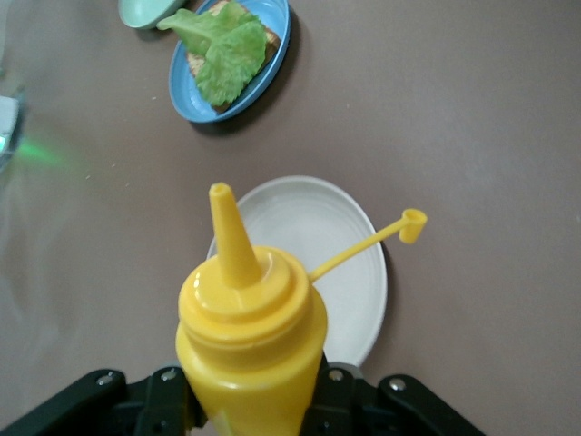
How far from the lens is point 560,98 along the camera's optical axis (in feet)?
0.838

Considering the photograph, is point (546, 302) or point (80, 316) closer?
point (546, 302)

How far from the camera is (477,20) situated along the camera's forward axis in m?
0.302

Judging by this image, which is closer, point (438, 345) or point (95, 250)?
point (438, 345)

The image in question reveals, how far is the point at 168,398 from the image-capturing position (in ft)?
0.331

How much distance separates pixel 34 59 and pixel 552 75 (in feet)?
3.602

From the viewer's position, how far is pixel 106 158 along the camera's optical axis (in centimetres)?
58.8

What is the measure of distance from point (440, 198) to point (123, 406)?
10.27 inches

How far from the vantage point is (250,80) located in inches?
16.10

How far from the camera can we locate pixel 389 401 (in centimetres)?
10.2

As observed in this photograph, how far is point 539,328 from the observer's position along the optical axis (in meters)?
0.232

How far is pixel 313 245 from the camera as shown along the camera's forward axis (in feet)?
1.090

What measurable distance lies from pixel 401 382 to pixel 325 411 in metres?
0.031

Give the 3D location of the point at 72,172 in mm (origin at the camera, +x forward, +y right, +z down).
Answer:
(645, -409, -88)

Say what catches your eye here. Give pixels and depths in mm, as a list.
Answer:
- mustard bottle [251, 350]: 89 mm

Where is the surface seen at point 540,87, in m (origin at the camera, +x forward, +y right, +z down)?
(0.264, 0.188, -0.100)

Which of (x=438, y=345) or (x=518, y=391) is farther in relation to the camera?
(x=438, y=345)

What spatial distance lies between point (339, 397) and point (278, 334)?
0.108 ft
